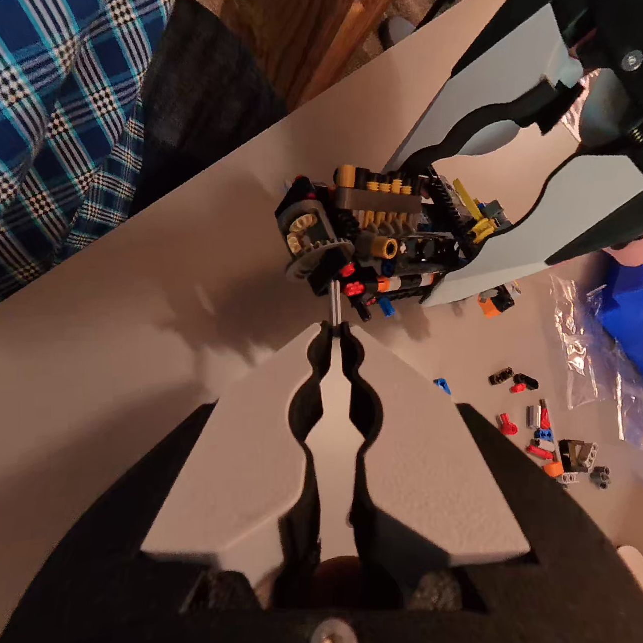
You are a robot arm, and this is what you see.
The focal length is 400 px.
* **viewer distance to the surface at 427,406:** 3.6 in
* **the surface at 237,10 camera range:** 26.7 in
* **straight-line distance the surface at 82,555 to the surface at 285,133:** 9.7 in
